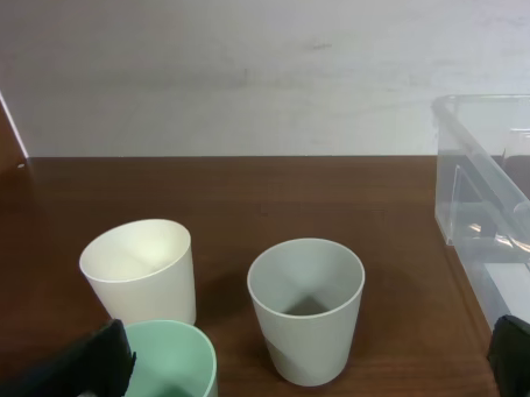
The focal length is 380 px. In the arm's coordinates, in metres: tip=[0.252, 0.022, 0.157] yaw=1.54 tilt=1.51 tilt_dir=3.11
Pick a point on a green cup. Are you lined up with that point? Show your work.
Green cup: pixel (175, 374)
Where the gripper would land if it went straight down: below the picture
Offset right in the picture ≈ -0.089 m
Offset up in the picture ≈ 0.084 m
Picture right, in the arm's axes = (cos(yaw), sin(yaw)) = (cos(1.54), sin(1.54)) = (0.031, 1.000)
Picture up, in the arm's axes = (-sin(yaw), cos(yaw)) = (-1.000, 0.031)
Move = offset right * picture right + offset up * picture up = -0.089 * (0.031, 1.000) + 0.084 * (-1.000, 0.031) = (-0.087, -0.086) m
Target = tip + move = (0.252, 0.022) + (-0.087, -0.086) = (0.165, -0.064) m
Distance to move = sqrt((-0.087)^2 + (-0.086)^2) = 0.122 m
Lined up (within 0.02 m)? 0.122 >= 0.02, so no
